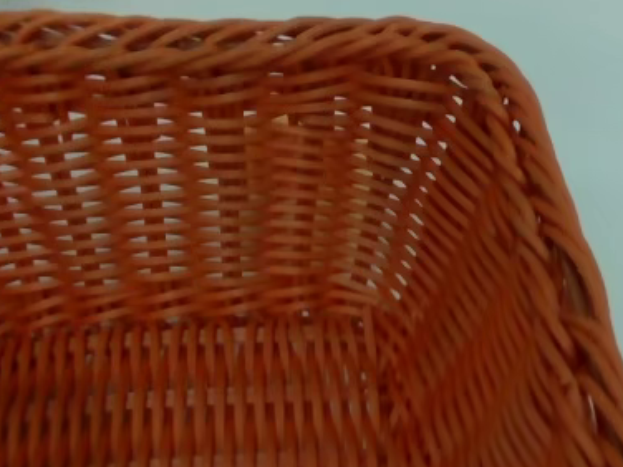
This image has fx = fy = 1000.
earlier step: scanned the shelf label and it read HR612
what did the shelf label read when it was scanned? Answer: HR612
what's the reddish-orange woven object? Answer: a wicker-style basket
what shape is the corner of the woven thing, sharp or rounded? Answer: rounded
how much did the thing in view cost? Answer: can't tell the price from a photo.
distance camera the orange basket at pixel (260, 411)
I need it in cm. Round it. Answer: 35 centimeters.
